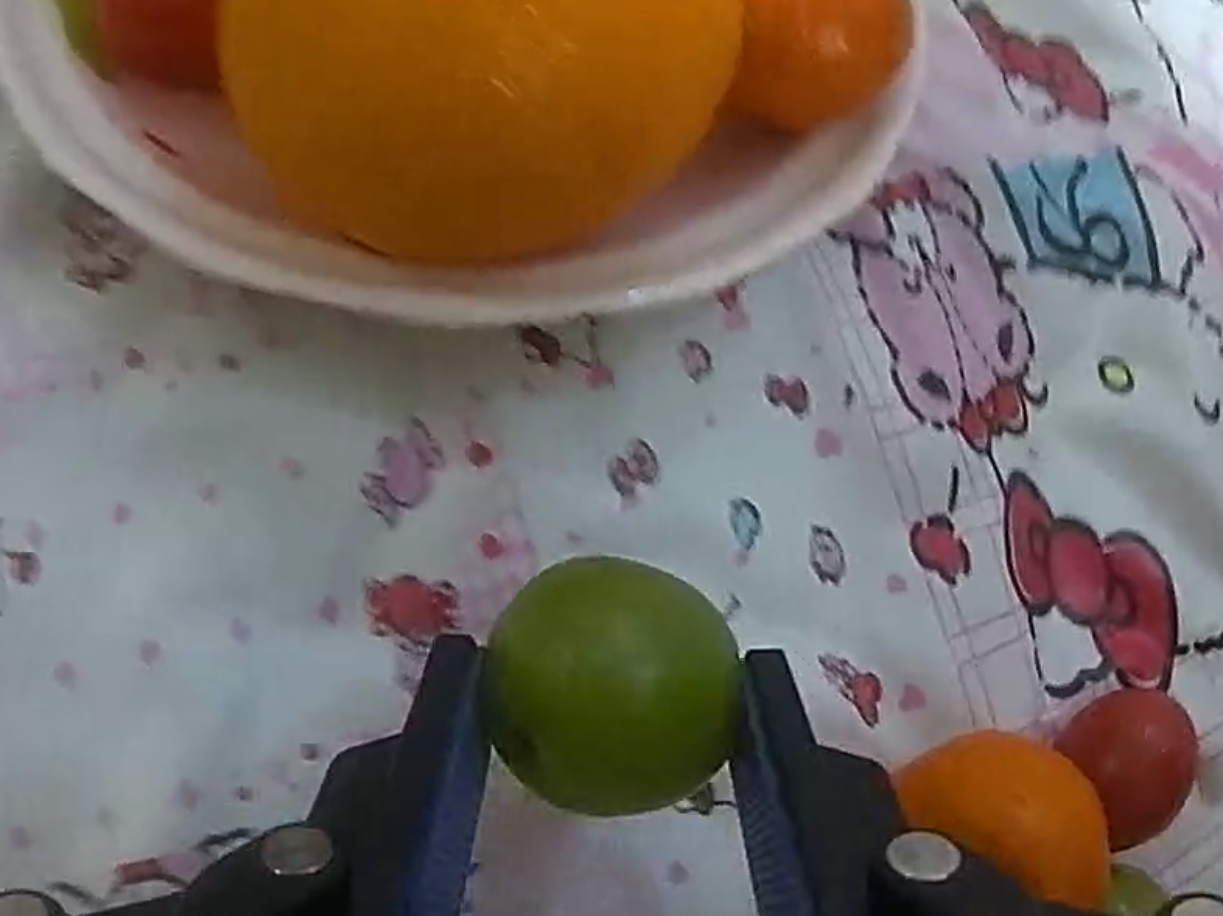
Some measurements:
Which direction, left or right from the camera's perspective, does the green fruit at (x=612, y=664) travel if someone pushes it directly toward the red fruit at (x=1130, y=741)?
Right.
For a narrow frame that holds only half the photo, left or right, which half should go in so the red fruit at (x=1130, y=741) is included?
Right.
